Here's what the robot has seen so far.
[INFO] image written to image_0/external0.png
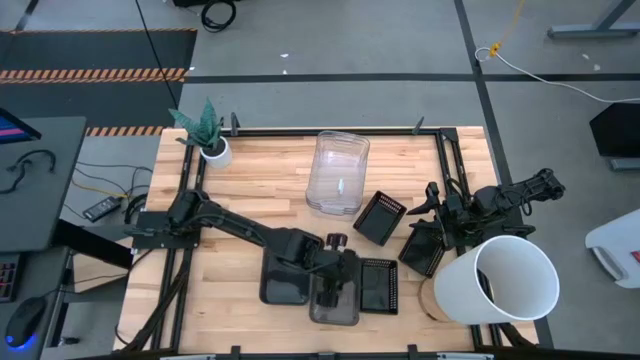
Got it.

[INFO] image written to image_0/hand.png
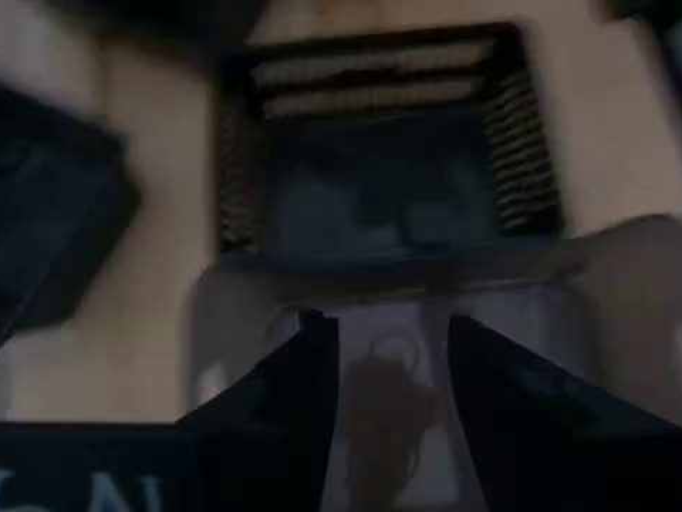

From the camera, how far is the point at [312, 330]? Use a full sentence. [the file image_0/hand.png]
The distance between the camera and the point at [312, 330] comes out to 9.3 centimeters.
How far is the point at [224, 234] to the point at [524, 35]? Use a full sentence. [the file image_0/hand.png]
The distance separating the point at [224, 234] and the point at [524, 35] is roughly 17.7 centimeters.
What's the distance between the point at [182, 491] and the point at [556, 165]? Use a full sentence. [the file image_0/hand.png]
As the crow flies, the point at [182, 491] to the point at [556, 165] is 21.8 centimeters.
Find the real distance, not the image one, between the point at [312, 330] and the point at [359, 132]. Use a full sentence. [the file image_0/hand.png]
Taking depth into account, the point at [312, 330] and the point at [359, 132] are 19.7 centimeters apart.
